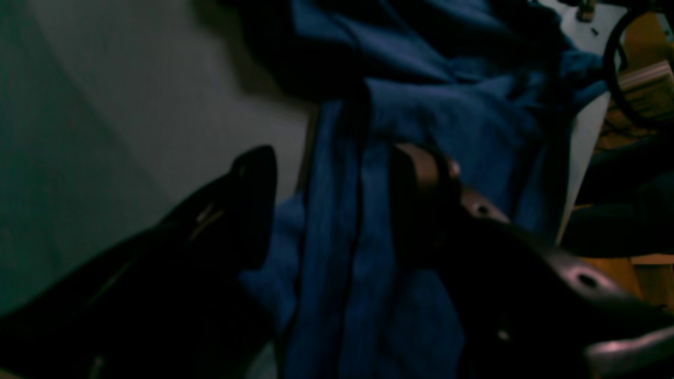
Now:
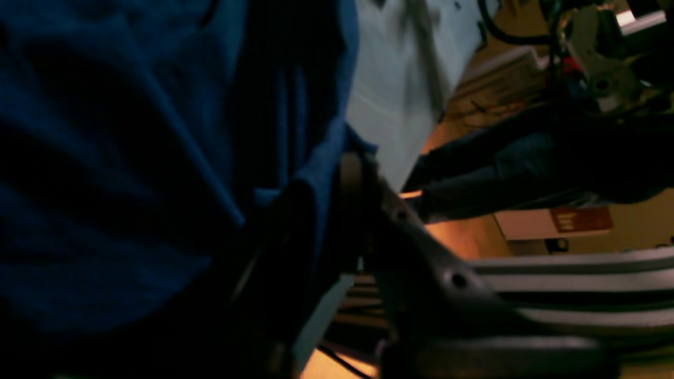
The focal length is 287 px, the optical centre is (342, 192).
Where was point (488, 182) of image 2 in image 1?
[624, 226]
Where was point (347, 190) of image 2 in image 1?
moved
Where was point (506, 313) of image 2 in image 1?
on the gripper
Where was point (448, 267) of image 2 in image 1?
on the gripper
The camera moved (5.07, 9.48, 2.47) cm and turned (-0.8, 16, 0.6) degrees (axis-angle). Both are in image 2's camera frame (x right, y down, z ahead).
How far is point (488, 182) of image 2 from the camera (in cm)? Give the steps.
In image 1: (624, 226)
Lens distortion: small
Corrected for the turn = (624, 226) rotated by (0.8, -16, -0.6) degrees = (498, 214)
Parallax in y = 214 − 182 = 32 px
Pixels from centre = 214 − 192 = 22 px
Depth = (focal length × move down − pixels from centre × move ahead) / parallax = (287 × 9.48 − 22 × 2.47) / 32 = (2720.76 − 54.34) / 32 = 2666.42 / 32 = 83.3 cm
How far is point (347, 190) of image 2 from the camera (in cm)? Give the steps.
In image 1: it moved, so can't triangulate
Estimated depth ≈ 10.1 cm
